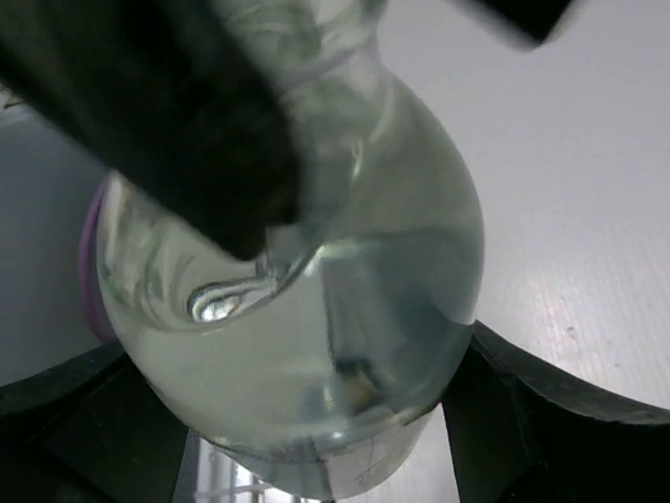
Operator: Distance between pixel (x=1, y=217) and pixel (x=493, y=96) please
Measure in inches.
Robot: approx. 21.4 in
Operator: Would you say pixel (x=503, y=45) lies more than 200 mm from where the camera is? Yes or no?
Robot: yes
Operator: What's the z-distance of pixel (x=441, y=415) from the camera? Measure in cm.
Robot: approx. 32.0 cm
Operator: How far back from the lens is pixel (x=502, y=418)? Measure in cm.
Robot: approx. 8.7 cm
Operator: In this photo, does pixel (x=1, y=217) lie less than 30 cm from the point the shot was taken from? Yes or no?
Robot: no
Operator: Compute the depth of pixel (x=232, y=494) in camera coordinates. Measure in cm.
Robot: approx. 33.1 cm
